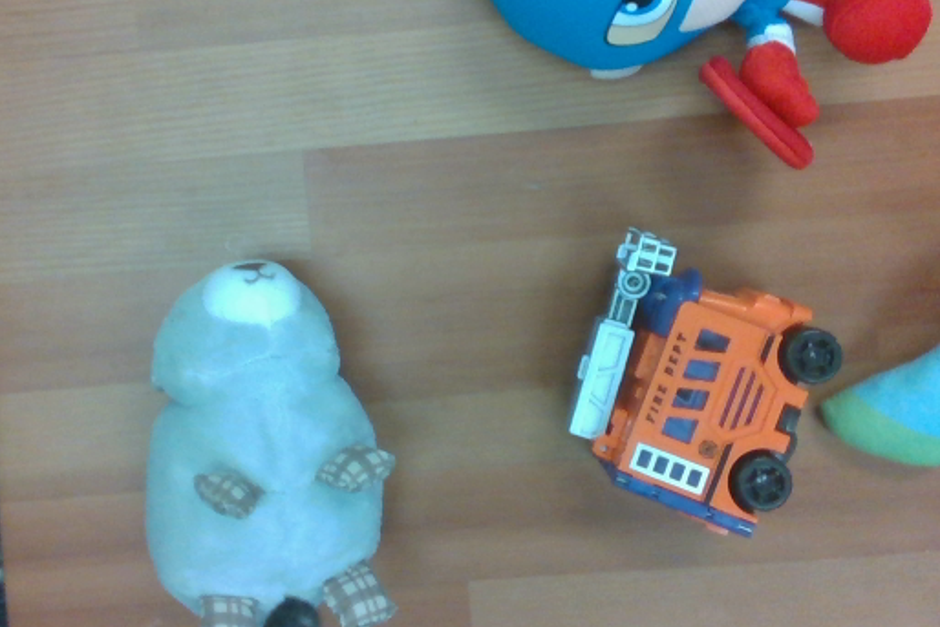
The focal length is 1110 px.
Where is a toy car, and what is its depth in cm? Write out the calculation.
Pixel: (694, 375)
Endpoints: (646, 496), (743, 289)
Span in the image = sqrt((743 - 646)**2 + (496 - 289)**2) = 229 px
Physical span ~ 8.0 cm
Distance from the camera = focal length * physical span / span in the image = 1110 * 8.0 / 229 = 38.8 cm
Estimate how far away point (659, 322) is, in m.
0.381
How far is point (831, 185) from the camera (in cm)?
41.2
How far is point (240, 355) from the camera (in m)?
0.358
